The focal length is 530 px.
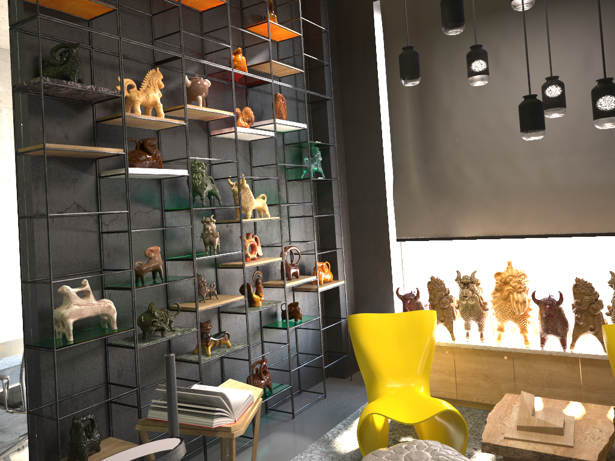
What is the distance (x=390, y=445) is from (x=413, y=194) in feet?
7.47

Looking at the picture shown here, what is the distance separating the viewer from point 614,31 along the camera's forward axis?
161 inches

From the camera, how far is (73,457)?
2.87 metres

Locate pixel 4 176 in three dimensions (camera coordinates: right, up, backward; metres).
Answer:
(-1.60, 0.29, -2.80)

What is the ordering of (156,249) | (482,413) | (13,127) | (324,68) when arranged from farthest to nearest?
1. (324,68)
2. (482,413)
3. (156,249)
4. (13,127)

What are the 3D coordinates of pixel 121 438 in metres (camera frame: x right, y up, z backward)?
(-1.13, -1.26, -3.33)

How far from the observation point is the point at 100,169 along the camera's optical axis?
3221mm

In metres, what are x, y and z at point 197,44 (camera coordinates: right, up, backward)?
(-0.83, 1.41, -3.95)

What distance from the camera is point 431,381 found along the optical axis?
4482 millimetres

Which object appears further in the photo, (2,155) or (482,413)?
(482,413)

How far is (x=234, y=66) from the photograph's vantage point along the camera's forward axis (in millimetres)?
4067

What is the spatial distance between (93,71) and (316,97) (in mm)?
2521

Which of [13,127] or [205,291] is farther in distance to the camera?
[205,291]

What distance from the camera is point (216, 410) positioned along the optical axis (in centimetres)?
287

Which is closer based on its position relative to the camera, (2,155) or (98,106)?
(2,155)

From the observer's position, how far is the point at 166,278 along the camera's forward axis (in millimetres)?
3464

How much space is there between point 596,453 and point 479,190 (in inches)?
95.2

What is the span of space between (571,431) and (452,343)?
130 centimetres

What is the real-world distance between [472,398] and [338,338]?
4.71 feet

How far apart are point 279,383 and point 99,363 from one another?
64.6 inches

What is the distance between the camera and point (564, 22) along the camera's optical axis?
4.27 metres

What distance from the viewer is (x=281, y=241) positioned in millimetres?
4330

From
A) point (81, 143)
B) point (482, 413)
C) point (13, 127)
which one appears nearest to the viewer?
point (13, 127)
